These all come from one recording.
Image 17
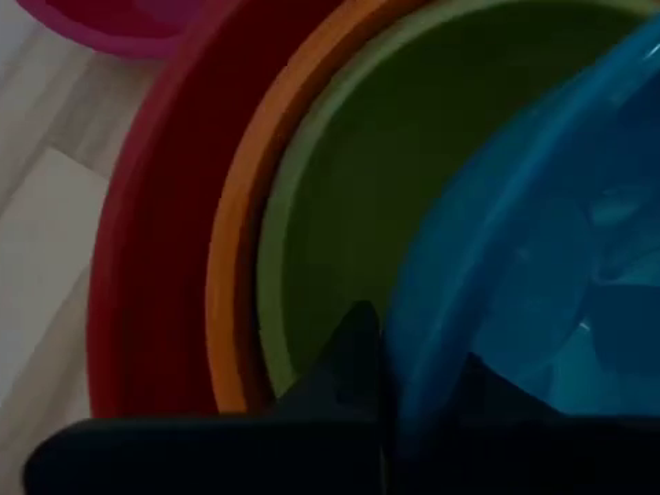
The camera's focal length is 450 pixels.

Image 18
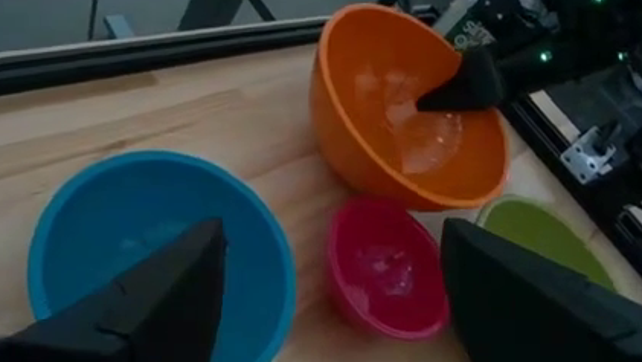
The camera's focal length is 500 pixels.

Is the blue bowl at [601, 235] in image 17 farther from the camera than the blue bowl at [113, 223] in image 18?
No
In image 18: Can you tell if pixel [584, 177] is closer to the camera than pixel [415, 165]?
No
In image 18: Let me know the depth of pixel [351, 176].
423 mm
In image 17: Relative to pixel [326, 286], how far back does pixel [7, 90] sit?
68 mm
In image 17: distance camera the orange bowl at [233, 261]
117 mm
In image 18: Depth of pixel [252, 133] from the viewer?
456 mm
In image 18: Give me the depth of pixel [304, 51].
570 mm
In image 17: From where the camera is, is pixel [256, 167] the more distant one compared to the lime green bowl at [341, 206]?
No
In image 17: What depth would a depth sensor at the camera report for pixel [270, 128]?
118 mm
